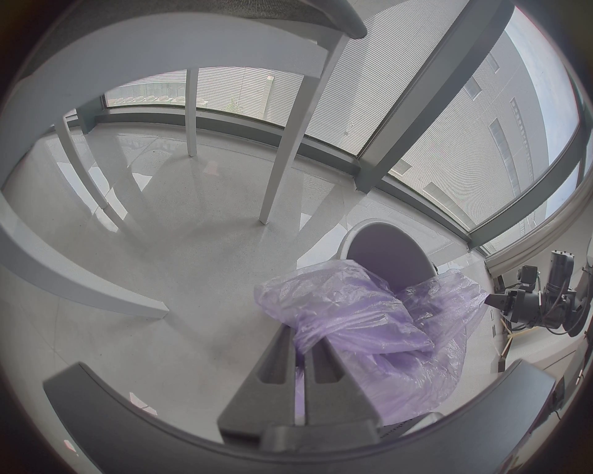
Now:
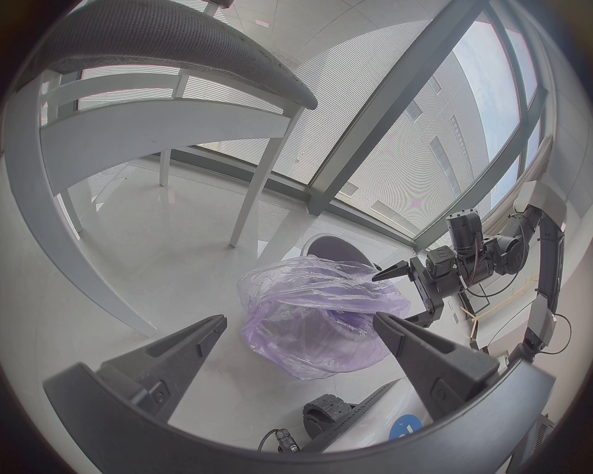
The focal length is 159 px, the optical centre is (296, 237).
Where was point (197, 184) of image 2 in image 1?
[229, 153]
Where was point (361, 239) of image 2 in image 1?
[412, 224]
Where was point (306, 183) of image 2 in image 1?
[355, 154]
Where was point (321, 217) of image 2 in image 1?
[370, 194]
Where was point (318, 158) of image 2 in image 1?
[369, 125]
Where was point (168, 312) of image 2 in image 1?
[184, 293]
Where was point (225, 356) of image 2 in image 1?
[239, 347]
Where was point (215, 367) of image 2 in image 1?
[226, 357]
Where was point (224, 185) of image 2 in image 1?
[259, 154]
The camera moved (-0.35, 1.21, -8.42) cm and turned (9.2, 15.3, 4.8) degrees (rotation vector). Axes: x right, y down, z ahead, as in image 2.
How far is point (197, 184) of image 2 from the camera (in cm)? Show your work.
Match in image 1: (229, 153)
Lens distortion: too large to triangulate
Estimated depth ≈ 55.1 cm
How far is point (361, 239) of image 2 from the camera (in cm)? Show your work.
Match in image 1: (412, 224)
Lens distortion: too large to triangulate
Estimated depth ≈ 96.3 cm
